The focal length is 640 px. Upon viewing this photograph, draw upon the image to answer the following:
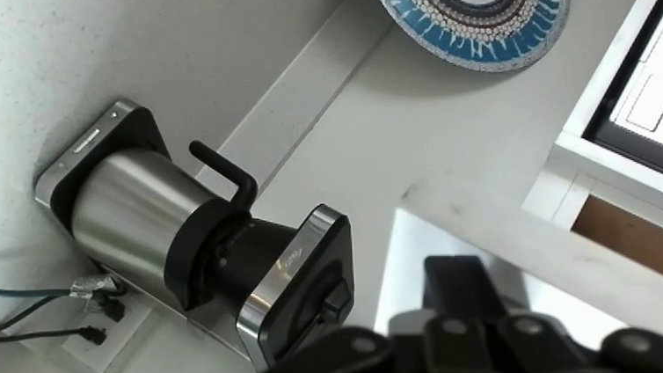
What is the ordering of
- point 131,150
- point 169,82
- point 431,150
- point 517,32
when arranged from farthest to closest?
point 517,32, point 431,150, point 169,82, point 131,150

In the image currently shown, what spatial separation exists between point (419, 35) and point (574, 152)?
1.729 ft

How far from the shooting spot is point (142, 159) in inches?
31.32

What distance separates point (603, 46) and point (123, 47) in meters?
0.851

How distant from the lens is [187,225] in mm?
727

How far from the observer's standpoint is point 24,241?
0.771 meters

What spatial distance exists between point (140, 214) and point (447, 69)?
2.108 feet

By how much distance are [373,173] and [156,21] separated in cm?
41.9

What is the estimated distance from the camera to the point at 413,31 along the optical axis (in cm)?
107.8

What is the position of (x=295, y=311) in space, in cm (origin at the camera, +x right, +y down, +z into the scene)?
(-3.9, 13.5, 68.5)

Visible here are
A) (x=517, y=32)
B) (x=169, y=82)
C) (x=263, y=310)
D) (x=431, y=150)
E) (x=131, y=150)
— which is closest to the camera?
(x=263, y=310)

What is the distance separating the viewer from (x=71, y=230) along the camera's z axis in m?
0.778

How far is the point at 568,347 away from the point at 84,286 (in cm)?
82.4

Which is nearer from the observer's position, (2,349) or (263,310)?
(263,310)

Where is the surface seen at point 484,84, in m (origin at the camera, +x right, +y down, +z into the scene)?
(0.269, -0.179, 1.147)

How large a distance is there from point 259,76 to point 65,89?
408 mm

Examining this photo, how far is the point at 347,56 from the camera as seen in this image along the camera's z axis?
1.175 meters

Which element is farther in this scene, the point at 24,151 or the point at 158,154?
the point at 158,154

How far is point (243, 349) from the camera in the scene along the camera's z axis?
30.10 inches

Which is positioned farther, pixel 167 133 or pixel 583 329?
pixel 167 133

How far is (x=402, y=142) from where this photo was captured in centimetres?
109.0

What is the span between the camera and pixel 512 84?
3.762 ft

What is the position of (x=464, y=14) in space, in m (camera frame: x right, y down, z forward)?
(0.230, -0.295, 1.135)
